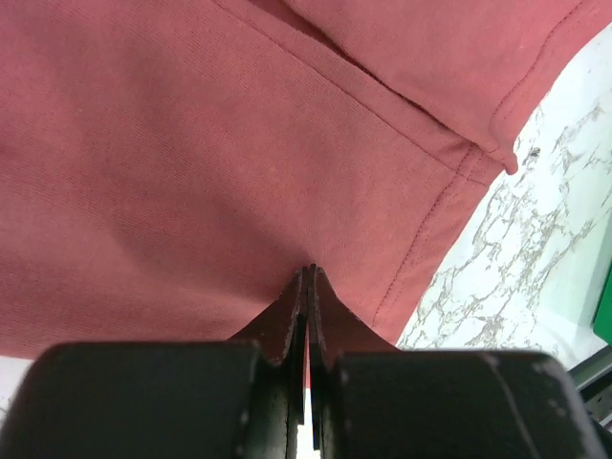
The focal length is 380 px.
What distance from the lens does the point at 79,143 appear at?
101 mm

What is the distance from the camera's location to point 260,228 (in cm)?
13.3

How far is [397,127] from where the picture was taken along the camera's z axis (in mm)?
142

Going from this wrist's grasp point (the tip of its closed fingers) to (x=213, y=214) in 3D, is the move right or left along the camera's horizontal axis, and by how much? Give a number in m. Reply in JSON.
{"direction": "left", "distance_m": 0.031}

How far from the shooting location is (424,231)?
0.17 metres

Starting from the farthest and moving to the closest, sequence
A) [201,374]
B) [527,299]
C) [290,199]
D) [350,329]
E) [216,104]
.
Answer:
1. [527,299]
2. [290,199]
3. [216,104]
4. [350,329]
5. [201,374]

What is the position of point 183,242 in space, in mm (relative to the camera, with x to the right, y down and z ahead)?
(-42, 4, 123)

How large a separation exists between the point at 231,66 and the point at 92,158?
47 millimetres

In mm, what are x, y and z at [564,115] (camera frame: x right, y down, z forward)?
(130, -59, 190)

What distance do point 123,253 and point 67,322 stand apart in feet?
0.09

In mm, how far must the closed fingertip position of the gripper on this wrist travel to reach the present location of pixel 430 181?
66

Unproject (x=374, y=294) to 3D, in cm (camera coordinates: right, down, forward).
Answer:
(2.9, 2.9, 17.1)

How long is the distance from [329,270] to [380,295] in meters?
0.03

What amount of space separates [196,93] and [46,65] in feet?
0.12

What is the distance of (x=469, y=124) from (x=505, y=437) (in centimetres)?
14.0

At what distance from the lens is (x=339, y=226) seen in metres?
0.15

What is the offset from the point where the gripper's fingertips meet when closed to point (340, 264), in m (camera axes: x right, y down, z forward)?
(0.014, -0.005, 0.005)

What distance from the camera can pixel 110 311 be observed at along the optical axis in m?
0.12

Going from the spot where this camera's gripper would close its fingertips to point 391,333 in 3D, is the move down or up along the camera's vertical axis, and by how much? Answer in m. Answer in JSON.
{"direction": "down", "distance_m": 0.032}

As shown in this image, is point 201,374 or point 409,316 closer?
point 201,374

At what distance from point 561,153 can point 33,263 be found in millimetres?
242

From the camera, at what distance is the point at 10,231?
0.330 feet

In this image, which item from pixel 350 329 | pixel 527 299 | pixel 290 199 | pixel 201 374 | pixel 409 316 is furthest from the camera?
pixel 527 299

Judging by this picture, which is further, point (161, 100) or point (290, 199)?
point (290, 199)

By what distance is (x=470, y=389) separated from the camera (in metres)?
0.03

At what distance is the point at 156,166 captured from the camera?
0.11 metres
